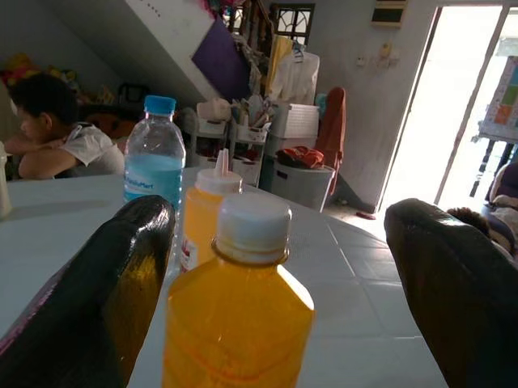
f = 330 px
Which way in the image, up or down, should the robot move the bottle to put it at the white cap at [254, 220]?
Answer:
up
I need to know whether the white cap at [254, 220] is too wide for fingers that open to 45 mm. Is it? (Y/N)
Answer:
N
